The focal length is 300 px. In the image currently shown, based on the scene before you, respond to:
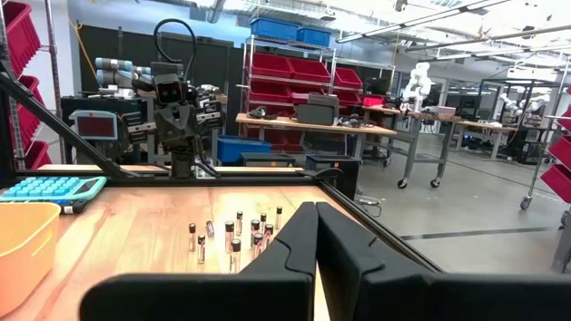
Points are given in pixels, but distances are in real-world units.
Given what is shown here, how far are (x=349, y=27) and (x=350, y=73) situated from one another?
123.6 centimetres

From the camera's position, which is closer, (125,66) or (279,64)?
(125,66)

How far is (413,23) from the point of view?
4.30 metres

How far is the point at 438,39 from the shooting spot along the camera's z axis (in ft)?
15.13

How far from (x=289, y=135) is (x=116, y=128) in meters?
1.48

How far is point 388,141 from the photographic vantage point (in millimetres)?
3766

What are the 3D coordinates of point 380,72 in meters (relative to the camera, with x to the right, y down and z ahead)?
(1.418, -1.316, 4.394)

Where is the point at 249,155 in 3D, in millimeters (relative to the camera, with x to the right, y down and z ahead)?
(-250, -34, 2047)

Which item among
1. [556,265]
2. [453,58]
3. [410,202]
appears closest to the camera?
[556,265]

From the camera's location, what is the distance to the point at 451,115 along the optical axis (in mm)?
3130

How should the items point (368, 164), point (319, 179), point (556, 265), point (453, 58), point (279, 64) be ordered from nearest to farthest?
1. point (319, 179)
2. point (556, 265)
3. point (279, 64)
4. point (368, 164)
5. point (453, 58)

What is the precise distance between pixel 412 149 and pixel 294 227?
326.8 centimetres

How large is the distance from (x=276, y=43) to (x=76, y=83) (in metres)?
2.37

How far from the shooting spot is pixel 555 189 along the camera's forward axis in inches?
104.22

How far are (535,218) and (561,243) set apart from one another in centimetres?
84.9

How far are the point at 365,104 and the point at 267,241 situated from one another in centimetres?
327.7

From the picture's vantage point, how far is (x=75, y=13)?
11.429 ft

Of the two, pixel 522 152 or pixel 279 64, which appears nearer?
pixel 279 64

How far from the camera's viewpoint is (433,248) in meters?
2.06

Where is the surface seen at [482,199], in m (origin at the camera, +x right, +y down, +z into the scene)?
(2.129, 0.417, 3.155)

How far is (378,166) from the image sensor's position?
407.5 centimetres

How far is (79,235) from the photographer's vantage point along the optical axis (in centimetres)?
45.0

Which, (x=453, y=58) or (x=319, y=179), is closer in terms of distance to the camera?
(x=319, y=179)
